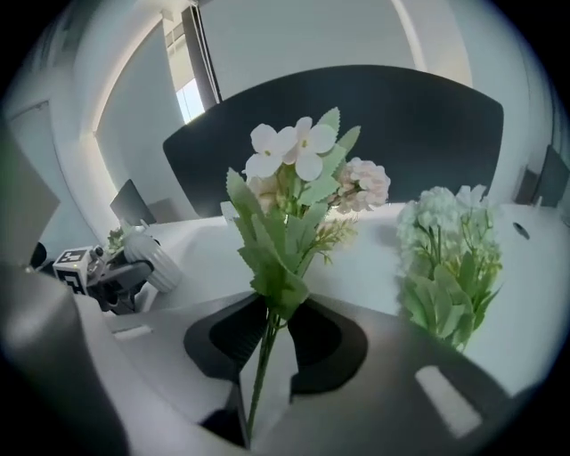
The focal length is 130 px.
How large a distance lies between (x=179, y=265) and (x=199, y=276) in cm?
8.3

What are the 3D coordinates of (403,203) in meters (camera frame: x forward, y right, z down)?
(0.205, 0.237, -0.043)

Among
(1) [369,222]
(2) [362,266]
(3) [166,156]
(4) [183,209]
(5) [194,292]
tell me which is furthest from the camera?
(4) [183,209]

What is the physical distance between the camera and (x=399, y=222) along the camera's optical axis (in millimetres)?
112

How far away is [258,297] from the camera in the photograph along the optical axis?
3.57 inches

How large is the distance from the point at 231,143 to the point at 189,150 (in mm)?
113

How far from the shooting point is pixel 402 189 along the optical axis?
188 mm

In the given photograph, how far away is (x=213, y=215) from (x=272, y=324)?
32.9 cm

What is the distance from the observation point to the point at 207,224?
36.7cm

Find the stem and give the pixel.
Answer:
(265,353)

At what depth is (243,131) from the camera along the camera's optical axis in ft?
0.638

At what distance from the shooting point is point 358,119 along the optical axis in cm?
14.6

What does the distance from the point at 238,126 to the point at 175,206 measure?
71.3 centimetres

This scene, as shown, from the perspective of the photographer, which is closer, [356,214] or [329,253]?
[329,253]

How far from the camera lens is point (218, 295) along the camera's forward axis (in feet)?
0.564

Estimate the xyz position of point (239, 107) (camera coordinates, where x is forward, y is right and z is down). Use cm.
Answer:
(16.9, -6.8, -19.1)

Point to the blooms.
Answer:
(298, 155)

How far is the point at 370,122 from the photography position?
0.143m

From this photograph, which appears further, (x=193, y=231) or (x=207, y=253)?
(x=193, y=231)
